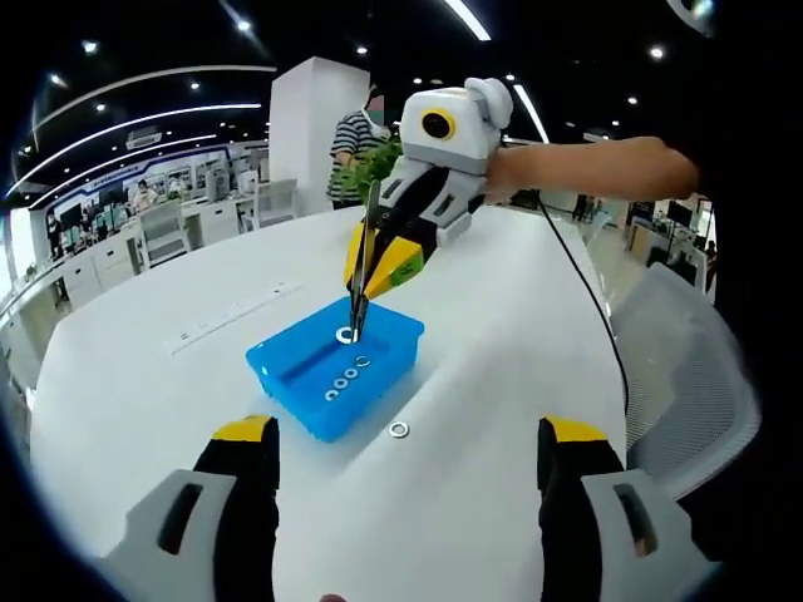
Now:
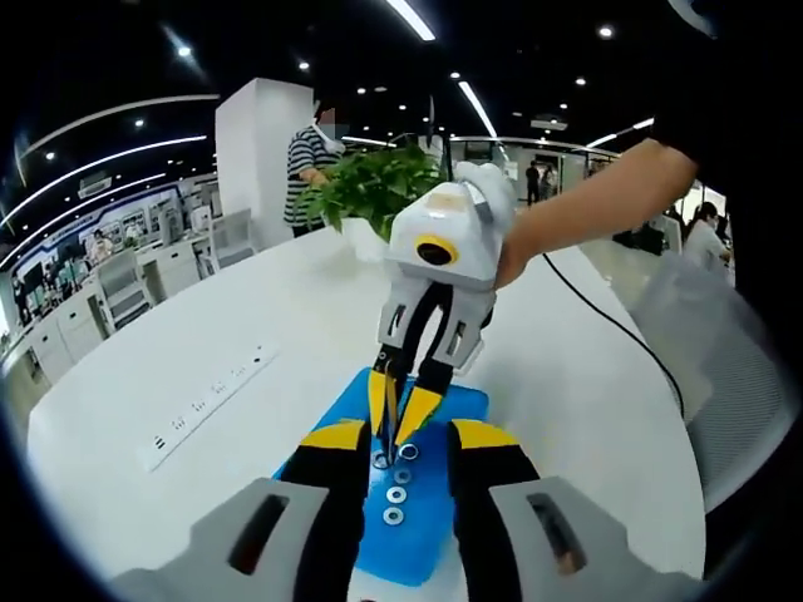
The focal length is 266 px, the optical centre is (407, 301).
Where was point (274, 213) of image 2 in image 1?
[318, 187]
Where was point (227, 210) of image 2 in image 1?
[274, 177]
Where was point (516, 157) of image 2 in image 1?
hidden
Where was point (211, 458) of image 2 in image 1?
[223, 347]
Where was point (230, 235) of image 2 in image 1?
[274, 200]
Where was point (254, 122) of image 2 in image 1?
[309, 98]
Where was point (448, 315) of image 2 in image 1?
moved
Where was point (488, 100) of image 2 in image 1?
[542, 107]
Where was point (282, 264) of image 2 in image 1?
[316, 229]
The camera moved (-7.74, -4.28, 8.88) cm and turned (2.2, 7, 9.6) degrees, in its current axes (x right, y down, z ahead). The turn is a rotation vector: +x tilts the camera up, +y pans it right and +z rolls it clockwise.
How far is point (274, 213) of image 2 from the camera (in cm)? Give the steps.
Same point in image 1: (318, 187)
Lens distortion: too large to triangulate
Depth by eye ≈ 272.0 cm
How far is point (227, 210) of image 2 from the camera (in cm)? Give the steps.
Same point in image 1: (274, 177)
Lens distortion: too large to triangulate
Depth by eye ≈ 275.2 cm
